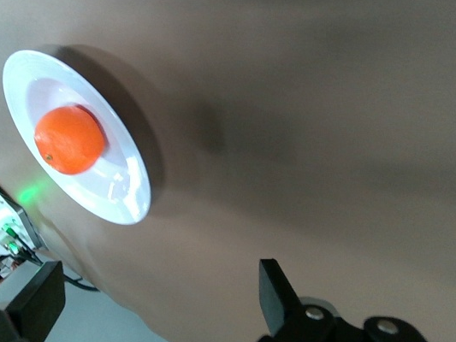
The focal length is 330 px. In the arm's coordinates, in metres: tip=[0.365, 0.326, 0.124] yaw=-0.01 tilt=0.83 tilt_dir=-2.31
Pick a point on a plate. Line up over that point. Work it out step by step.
Plate: pixel (127, 195)
Spot straight below the gripper: (270, 135)
Offset right in the image ≈ -0.138 m
Offset up in the image ≈ -0.134 m
Image right, in the arm's axes = (cos(yaw), sin(yaw)) = (cos(-0.01), sin(-0.01)) = (1.000, -0.010)
Image up, in the arm's axes = (-sin(yaw), cos(yaw)) = (0.010, 1.000)
Move = offset right × image right + offset up × image up = -0.138 × (1.000, -0.010) + (-0.134) × (0.010, 1.000) = (-0.139, -0.133) m
Goal = tip + move = (0.365, 0.326) + (-0.139, -0.133) = (0.226, 0.193) m
Length of the move = √((-0.139)² + (-0.133)²) = 0.192 m
Lined up already (within 0.02 m)? 0.192 ≥ 0.02, so no
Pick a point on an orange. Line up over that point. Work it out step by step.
Orange: pixel (69, 138)
Spot straight below the gripper: (270, 135)
Offset right in the image ≈ -0.183 m
Offset up in the image ≈ -0.059 m
Image right, in the arm's axes = (cos(yaw), sin(yaw)) = (cos(-0.01), sin(-0.01)) = (1.000, -0.010)
Image up, in the arm's axes = (-sin(yaw), cos(yaw)) = (0.010, 1.000)
Move = offset right × image right + offset up × image up = -0.183 × (1.000, -0.010) + (-0.059) × (0.010, 1.000) = (-0.184, -0.057) m
Goal = tip + move = (0.365, 0.326) + (-0.184, -0.057) = (0.181, 0.269) m
Length of the move = √((-0.184)² + (-0.057)²) = 0.193 m
Lined up already (within 0.02 m)? 0.193 ≥ 0.02, so no
